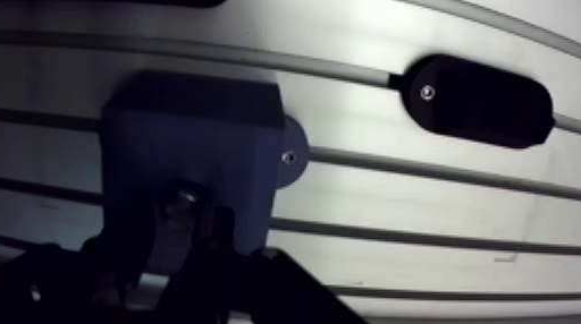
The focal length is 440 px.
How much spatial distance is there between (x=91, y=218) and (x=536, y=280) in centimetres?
34.6

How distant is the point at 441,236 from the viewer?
288 mm

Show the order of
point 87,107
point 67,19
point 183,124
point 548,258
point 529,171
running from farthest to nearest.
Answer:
point 548,258
point 529,171
point 87,107
point 67,19
point 183,124

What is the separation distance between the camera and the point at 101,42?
0.725 ft

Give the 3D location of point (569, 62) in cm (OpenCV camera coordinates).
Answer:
(18.2, -6.5, 23.6)

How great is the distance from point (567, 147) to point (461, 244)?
105 millimetres

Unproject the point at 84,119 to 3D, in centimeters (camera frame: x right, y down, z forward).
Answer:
(-12.2, -2.6, 23.8)

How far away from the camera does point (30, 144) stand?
0.236 m

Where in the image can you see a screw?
(287,158)

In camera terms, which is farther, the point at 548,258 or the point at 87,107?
the point at 548,258

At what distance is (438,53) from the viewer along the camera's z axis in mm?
231

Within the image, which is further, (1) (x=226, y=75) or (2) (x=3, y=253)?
(2) (x=3, y=253)

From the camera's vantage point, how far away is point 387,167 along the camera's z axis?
0.264 metres

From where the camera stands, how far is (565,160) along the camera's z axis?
265 millimetres

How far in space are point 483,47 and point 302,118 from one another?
116 millimetres

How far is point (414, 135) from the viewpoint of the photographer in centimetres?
25.1

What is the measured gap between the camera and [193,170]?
17.2cm

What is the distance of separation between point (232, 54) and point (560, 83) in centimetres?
20.8
